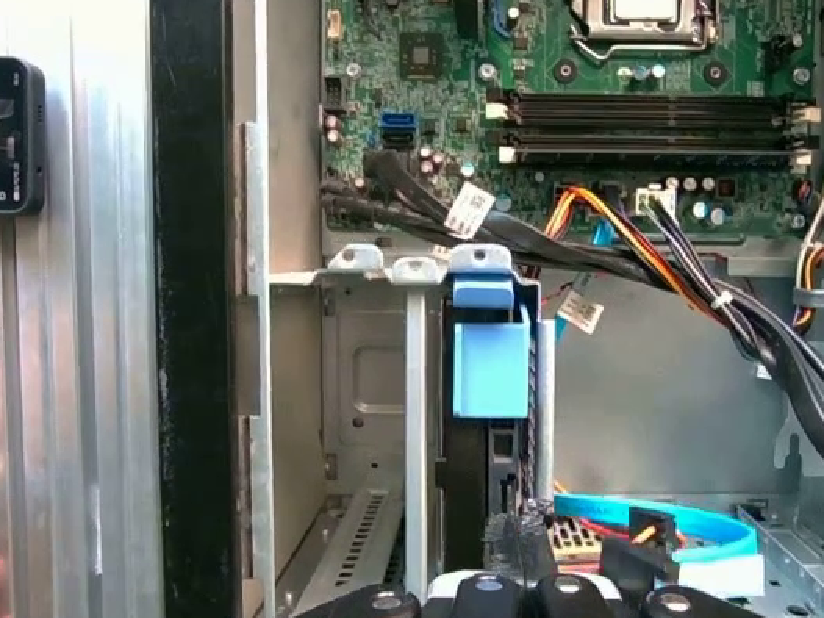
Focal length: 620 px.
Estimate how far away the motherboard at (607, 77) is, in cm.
30.6
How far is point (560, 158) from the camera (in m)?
0.29
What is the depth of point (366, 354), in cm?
32.7
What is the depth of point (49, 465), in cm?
33.3
